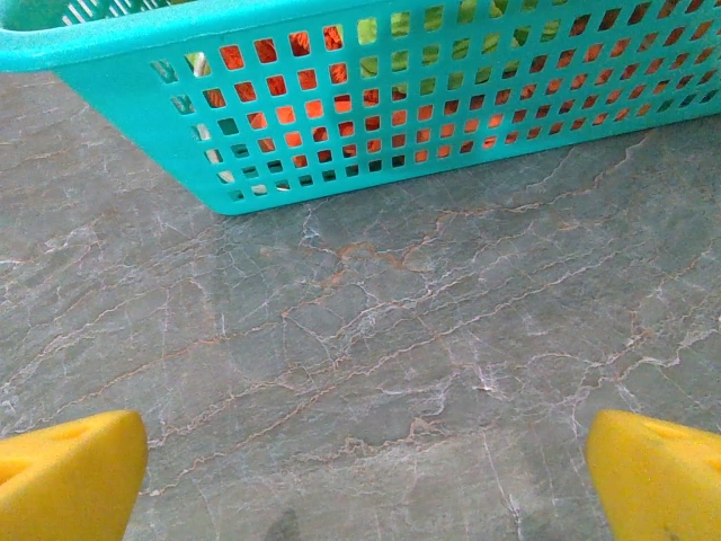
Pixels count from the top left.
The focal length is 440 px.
Q1. Please verify whether the lens is less than 28 cm from the grey table located at (x=372, y=338). True or false?
A1. true

Q2. point (x=515, y=113) or point (x=365, y=105) nearer to camera
A2. point (x=365, y=105)

Q3. Find a teal basket. Give the pixel, then the depth in centimetres.
A3. (x=338, y=124), 17.0 cm

